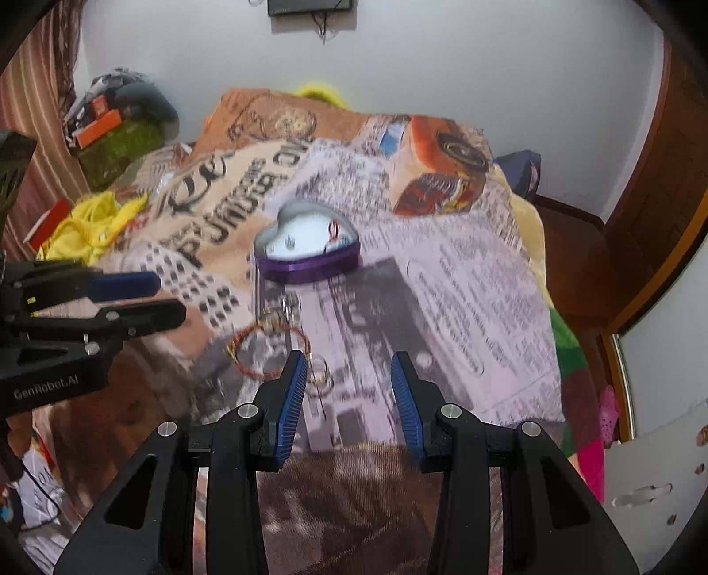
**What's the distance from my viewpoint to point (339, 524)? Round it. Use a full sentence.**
In this image, the depth of point (339, 524) is roughly 11 cm.

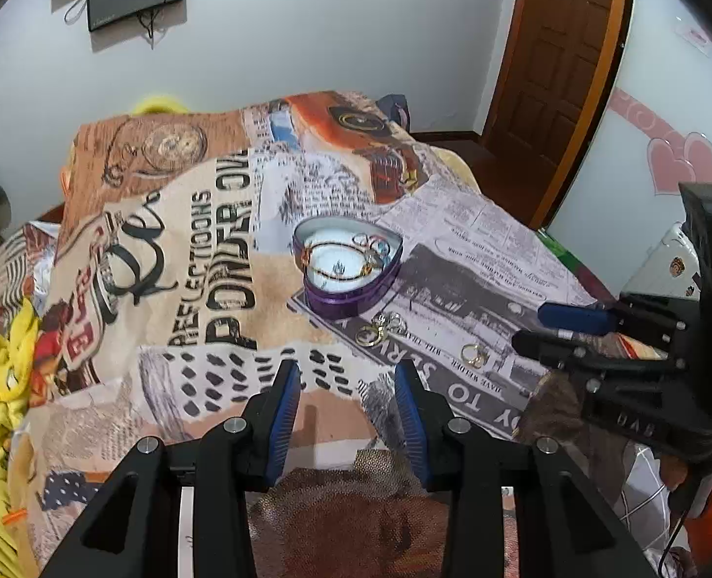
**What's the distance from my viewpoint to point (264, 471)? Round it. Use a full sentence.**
In this image, the depth of point (264, 471) is roughly 6 cm.

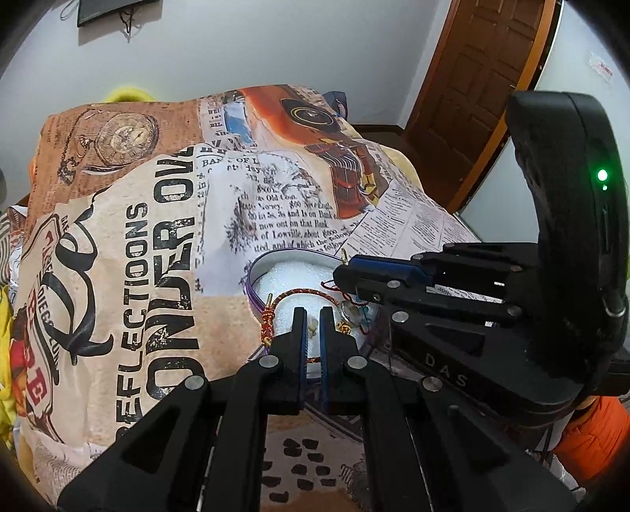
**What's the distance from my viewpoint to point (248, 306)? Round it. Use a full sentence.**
In this image, the depth of point (248, 306) is roughly 18 cm.

